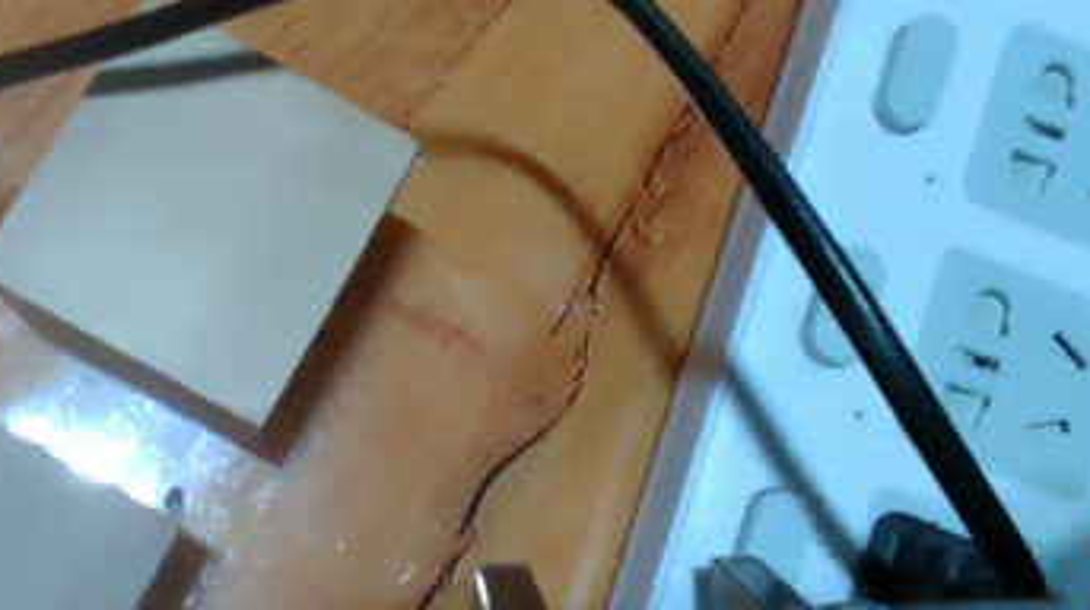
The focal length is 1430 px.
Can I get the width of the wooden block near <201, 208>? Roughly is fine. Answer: about 0.05 meters
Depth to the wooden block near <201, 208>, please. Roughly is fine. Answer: about 0.22 meters
